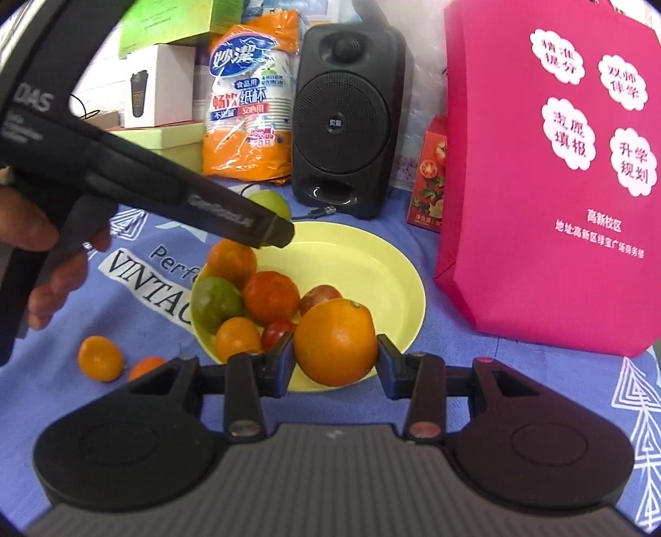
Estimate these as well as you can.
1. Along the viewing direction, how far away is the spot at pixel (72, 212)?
3.7 inches
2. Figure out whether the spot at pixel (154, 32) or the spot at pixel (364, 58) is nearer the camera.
the spot at pixel (364, 58)
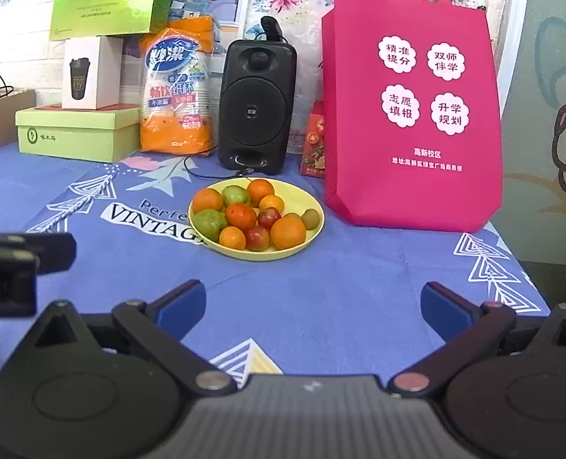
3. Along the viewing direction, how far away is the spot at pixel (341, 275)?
15.1 inches
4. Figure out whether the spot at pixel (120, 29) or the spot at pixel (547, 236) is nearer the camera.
the spot at pixel (120, 29)
